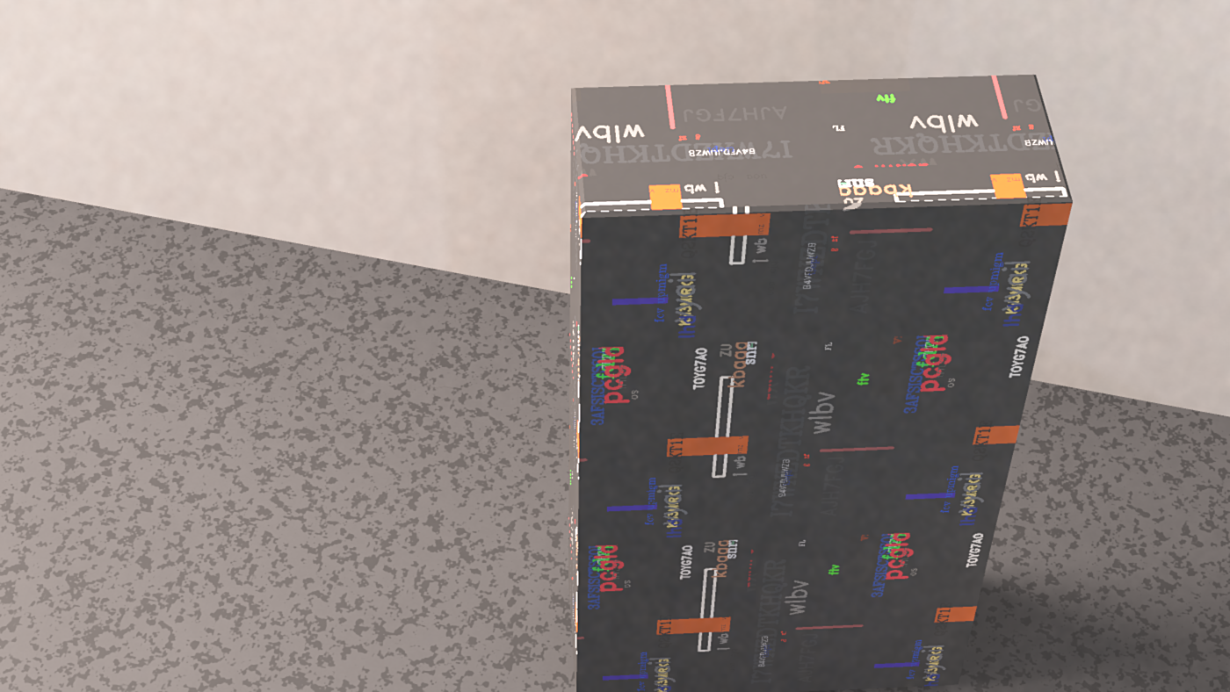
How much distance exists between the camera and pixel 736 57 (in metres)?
0.557

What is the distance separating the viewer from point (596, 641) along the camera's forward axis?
524 mm

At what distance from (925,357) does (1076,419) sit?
16.4 centimetres

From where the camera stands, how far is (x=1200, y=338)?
59.0cm

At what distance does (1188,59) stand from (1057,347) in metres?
0.106

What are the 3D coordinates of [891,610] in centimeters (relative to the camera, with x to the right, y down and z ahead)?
(6.5, 6.2, 52.2)

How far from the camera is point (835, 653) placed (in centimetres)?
53.4

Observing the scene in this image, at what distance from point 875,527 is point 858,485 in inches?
0.64

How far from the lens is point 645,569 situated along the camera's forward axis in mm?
504

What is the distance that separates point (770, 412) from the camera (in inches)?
18.34

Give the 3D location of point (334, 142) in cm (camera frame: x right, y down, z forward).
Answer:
(-7.7, -5.6, 61.3)

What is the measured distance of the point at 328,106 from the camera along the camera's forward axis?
603mm

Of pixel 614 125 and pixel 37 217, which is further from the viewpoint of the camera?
pixel 37 217

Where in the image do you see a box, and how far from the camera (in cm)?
(798,372), 45.7 cm

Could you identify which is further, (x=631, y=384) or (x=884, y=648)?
(x=884, y=648)

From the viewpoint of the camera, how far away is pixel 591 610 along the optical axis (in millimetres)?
514

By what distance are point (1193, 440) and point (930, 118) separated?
20.1 centimetres

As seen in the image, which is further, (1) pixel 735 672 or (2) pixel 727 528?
(1) pixel 735 672
